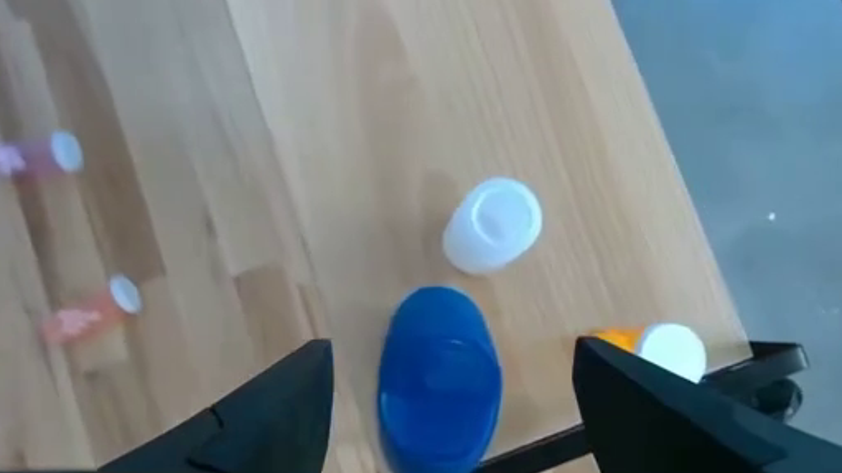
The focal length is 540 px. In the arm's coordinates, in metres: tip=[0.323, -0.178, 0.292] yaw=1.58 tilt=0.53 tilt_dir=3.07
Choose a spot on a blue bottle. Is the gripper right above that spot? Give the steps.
Blue bottle: pixel (439, 368)
Where the gripper would land: (435, 360)
Offset right in the image: about 0.001 m
Offset up in the image: about -0.003 m
Image right, in the arm's axes = (cos(yaw), sin(yaw)) = (cos(1.58), sin(1.58)) = (-0.009, 1.000)
Image up, in the arm's axes = (-sin(yaw), cos(yaw)) = (-1.000, -0.009)
Move = offset right * image right + offset up * image up = 0.001 * (-0.009, 1.000) + (-0.003) * (-1.000, -0.009) = (0.003, 0.001) m
Goal = tip + move = (0.323, -0.178) + (0.003, 0.001) = (0.326, -0.177) m
Length of the move = sqrt(0.003^2 + 0.001^2) = 0.003 m
Lined up (within 0.02 m)? 0.003 < 0.02, so yes
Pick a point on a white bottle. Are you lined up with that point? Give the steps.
White bottle: pixel (493, 228)
Where the gripper would land: (435, 360)
Offset right in the image: about 0.024 m
Offset up in the image: about 0.050 m
Image right, in the arm's axes = (cos(yaw), sin(yaw)) = (cos(1.58), sin(1.58)) = (-0.009, 1.000)
Image up, in the arm's axes = (-sin(yaw), cos(yaw)) = (-1.000, -0.009)
Move = offset right * image right + offset up * image up = 0.024 * (-0.009, 1.000) + 0.050 * (-1.000, -0.009) = (-0.050, 0.024) m
Goal = tip + move = (0.323, -0.178) + (-0.050, 0.024) = (0.273, -0.154) m
Length of the move = sqrt((-0.050)^2 + 0.024^2) = 0.055 m
Lined up (within 0.02 m)? 0.055 >= 0.02, so no
